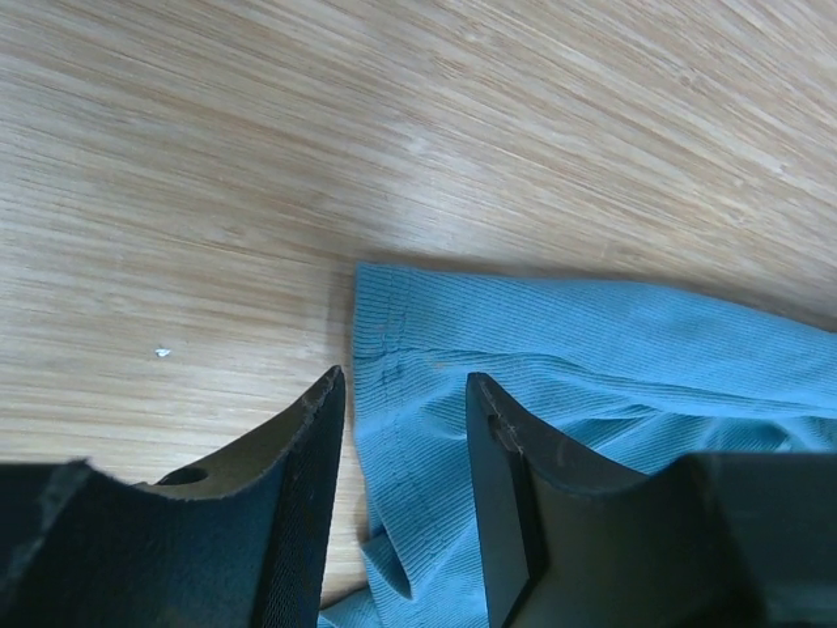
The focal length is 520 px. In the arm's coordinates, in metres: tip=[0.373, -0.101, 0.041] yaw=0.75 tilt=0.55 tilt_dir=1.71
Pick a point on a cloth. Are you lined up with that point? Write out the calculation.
Cloth: pixel (655, 373)
Spot straight below the gripper: (388, 349)
Offset right in the image: about 0.105 m
Offset up in the image: about -0.024 m
Image right, in the arm's axes = (cos(yaw), sin(yaw)) = (cos(0.75), sin(0.75)) = (0.732, 0.682)
Image up, in the arm's axes = (-sin(yaw), cos(yaw)) = (-0.682, 0.732)
Move = offset right * image right + offset up * image up = 0.105 * (0.732, 0.682) + (-0.024) * (-0.682, 0.732) = (0.093, 0.054) m
New position = tip + move = (0.373, -0.101) + (0.093, 0.054) = (0.466, -0.047) m
Distance to move = sqrt(0.093^2 + 0.054^2) = 0.108 m
Lined up (within 0.02 m)? 0.108 >= 0.02, so no
